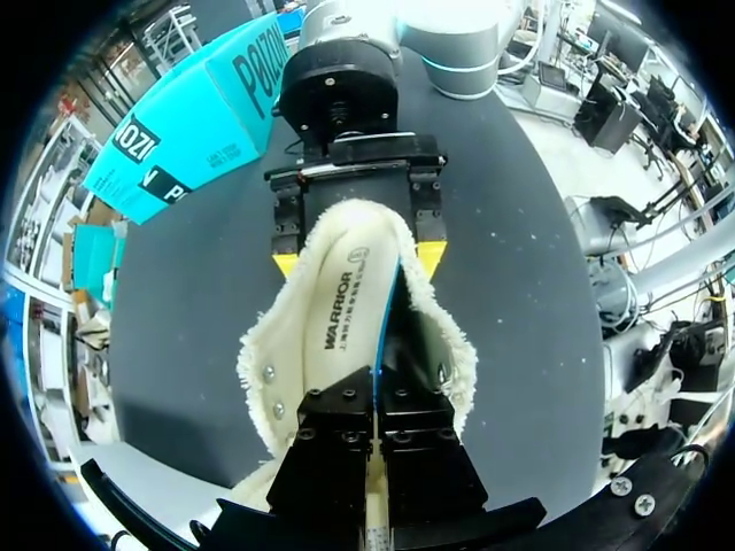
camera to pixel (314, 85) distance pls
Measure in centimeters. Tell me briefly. Along the camera's viewing axis, pixel (314, 85) is 9.1cm out.
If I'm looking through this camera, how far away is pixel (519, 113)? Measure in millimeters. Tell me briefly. Measured from the camera, pixel (519, 113) is 1186mm away.
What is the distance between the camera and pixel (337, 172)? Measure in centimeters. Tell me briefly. The depth of pixel (337, 172) is 16.4cm.
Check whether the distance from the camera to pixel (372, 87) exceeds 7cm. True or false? True
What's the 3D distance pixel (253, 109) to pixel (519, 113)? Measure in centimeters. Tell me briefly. The estimated distance from pixel (519, 113) to pixel (253, 109) is 183.0cm.
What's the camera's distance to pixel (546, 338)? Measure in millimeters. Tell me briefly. In camera coordinates, pixel (546, 338) has a depth of 168mm.
